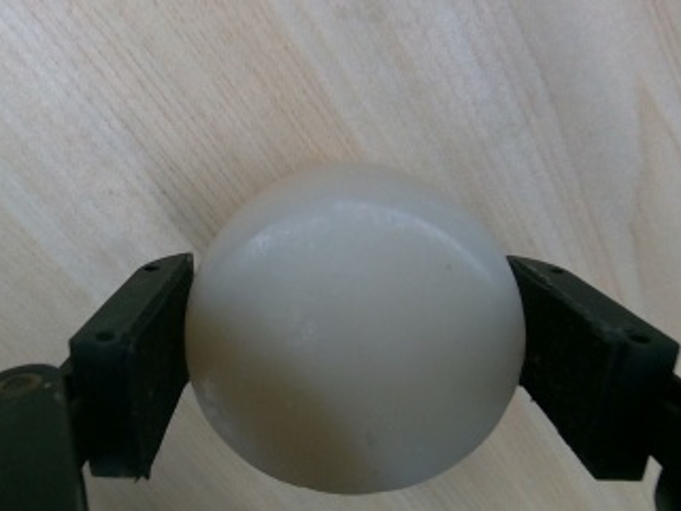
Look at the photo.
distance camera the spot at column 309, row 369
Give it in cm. Depth: 8.0 cm.
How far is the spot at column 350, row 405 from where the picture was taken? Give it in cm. I'd say 8.2 cm.
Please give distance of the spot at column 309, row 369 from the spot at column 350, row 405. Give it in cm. Best guess: 1.0 cm.
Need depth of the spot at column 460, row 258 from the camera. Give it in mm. Somewhere near 79 mm.
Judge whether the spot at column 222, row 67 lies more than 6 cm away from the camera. Yes.
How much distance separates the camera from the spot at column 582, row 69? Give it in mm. I'd estimate 121 mm.
